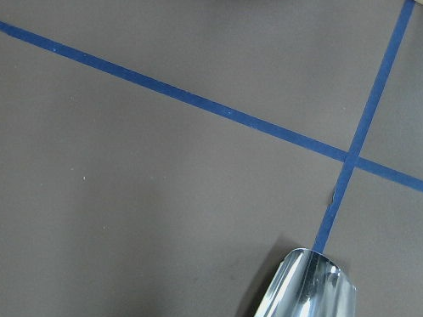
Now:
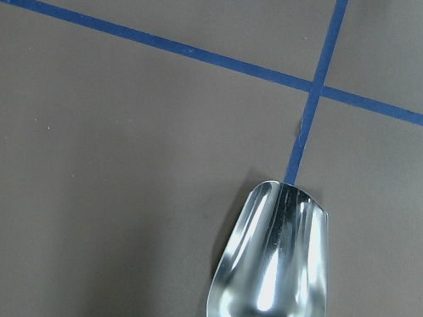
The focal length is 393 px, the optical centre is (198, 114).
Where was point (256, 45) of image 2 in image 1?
[294, 111]
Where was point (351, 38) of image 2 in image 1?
[389, 112]
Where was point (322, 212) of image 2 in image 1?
[349, 284]
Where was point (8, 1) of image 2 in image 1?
[55, 50]
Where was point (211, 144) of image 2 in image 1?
[243, 207]
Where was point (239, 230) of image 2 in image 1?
[269, 295]
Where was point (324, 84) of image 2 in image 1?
[360, 155]
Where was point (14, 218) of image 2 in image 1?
[42, 265]
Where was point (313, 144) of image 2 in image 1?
[345, 214]
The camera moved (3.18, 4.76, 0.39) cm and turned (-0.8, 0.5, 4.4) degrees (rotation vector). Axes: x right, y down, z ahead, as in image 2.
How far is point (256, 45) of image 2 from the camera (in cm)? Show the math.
In image 1: (294, 111)
Lens distortion: small
With the camera's turn undone = (294, 111) rotated by (0.8, -0.5, -4.4) degrees = (290, 98)
Shift in y = 98 − 45 = 53 px
Pixels from centre = 98 − 114 = -16 px
Depth = (focal length × move down − pixels from centre × move ahead) / shift = (393 × 4.76 − (-16) × 0.39) / 53 = (1870.68 − (-6.24)) / 53 = 1876.92 / 53 = 35.4 cm
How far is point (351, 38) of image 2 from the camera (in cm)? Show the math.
In image 1: (389, 112)
Lens distortion: small
With the camera's turn undone = (389, 112) rotated by (0.8, -0.5, -4.4) degrees = (384, 92)
Shift in y = 92 − 38 = 54 px
Pixels from centre = 92 − 114 = -22 px
Depth = (focal length × move down − pixels from centre × move ahead) / shift = (393 × 4.76 − (-22) × 0.39) / 54 = (1870.68 − (-8.58)) / 54 = 1879.26 / 54 = 34.8 cm
